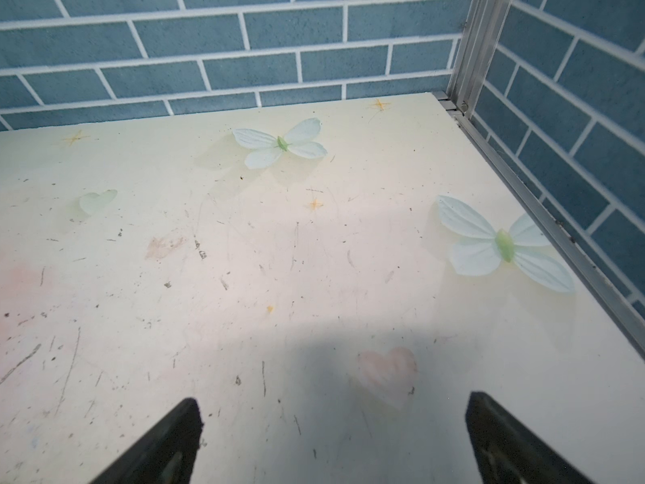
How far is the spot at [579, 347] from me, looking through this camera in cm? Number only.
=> 16.8
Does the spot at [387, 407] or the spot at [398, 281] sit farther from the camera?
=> spot at [398, 281]
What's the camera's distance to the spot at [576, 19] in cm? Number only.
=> 25.5
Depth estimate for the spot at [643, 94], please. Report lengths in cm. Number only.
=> 21.1
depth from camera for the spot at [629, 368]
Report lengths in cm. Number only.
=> 15.9
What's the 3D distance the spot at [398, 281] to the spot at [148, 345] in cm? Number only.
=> 17.5
